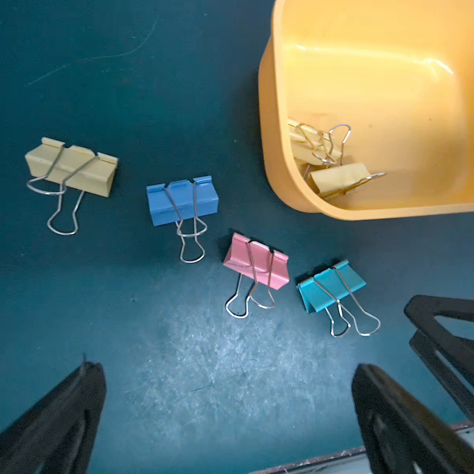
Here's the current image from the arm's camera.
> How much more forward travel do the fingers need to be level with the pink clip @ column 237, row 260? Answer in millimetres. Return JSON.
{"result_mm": 110}
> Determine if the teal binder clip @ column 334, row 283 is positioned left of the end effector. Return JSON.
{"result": false}
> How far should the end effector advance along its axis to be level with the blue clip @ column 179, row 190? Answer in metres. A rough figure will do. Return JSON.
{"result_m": 0.13}
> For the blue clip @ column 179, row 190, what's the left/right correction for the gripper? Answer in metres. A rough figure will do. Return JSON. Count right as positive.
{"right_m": -0.04}
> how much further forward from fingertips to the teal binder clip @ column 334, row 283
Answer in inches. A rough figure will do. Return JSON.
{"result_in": 5}
